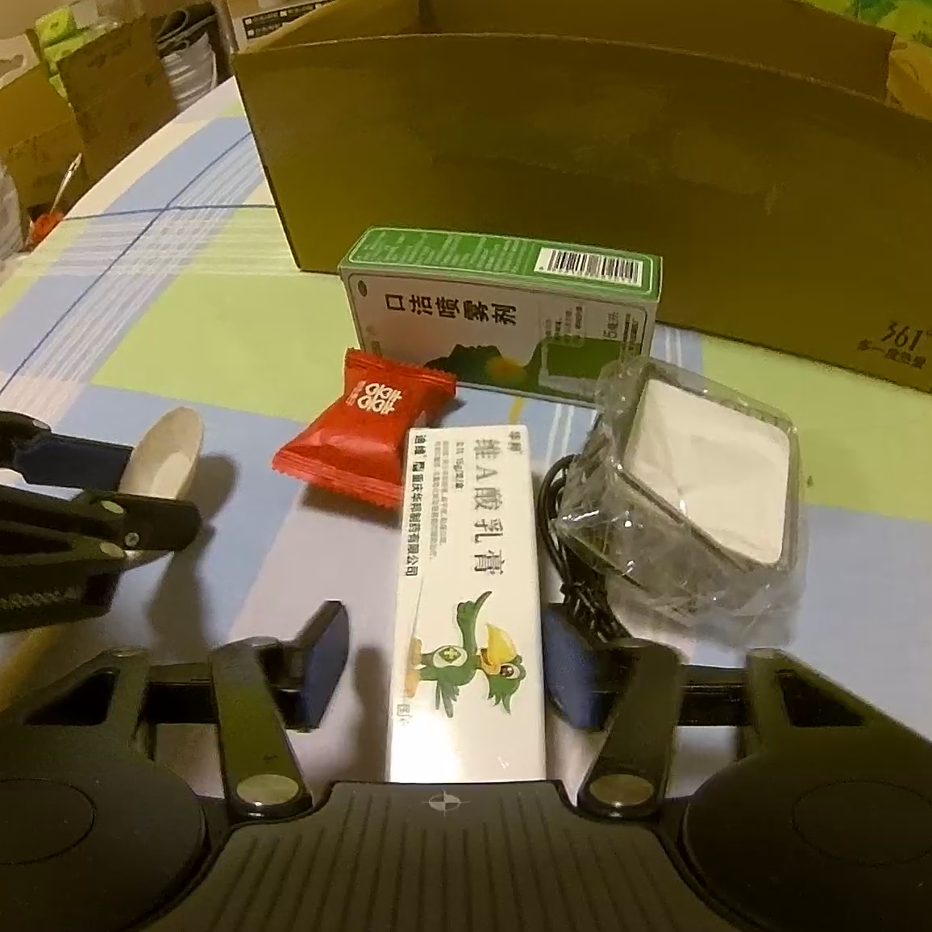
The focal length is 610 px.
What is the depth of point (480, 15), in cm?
32.8
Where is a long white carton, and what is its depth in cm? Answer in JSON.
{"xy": [465, 658], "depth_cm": 14.9}
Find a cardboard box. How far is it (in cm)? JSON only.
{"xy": [523, 315], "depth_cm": 20.6}
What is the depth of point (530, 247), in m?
0.21
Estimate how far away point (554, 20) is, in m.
0.32
